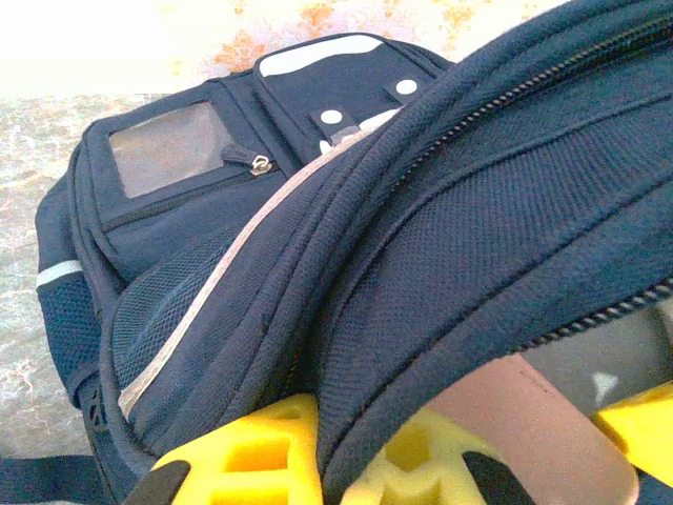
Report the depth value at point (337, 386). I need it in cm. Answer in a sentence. The estimated depth of point (337, 386) from the camera is 7 cm.
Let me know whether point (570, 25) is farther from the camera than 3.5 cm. Yes.
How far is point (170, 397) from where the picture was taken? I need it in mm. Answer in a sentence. From the lens, point (170, 397) is about 101 mm away.
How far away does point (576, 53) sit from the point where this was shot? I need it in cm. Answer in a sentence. From the viewpoint of this photo, point (576, 53) is 7 cm away.
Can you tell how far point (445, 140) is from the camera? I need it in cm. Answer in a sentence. The z-distance from the camera to point (445, 140) is 7 cm.
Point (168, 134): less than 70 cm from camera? Yes.
